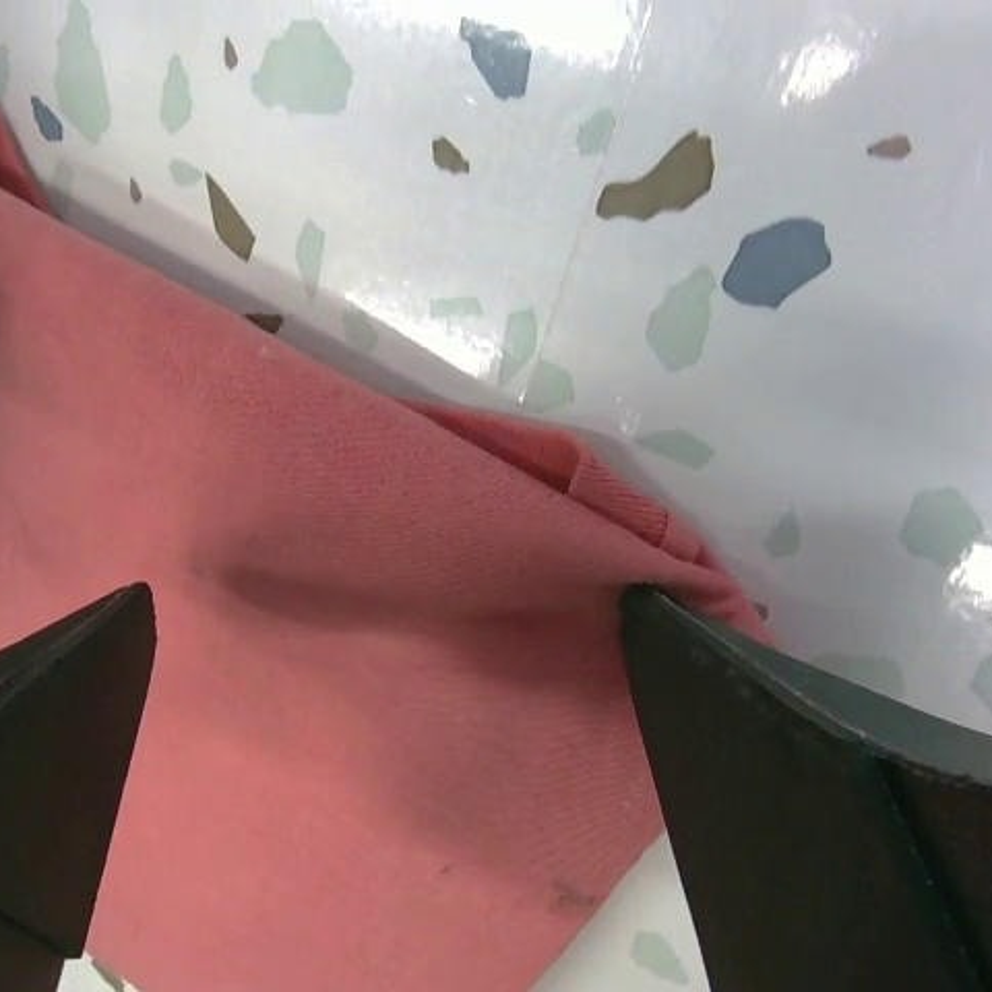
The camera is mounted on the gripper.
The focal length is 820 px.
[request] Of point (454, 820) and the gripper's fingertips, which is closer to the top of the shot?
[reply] the gripper's fingertips
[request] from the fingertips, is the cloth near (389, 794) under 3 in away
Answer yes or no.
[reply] yes
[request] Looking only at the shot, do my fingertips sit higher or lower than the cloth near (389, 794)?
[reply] higher
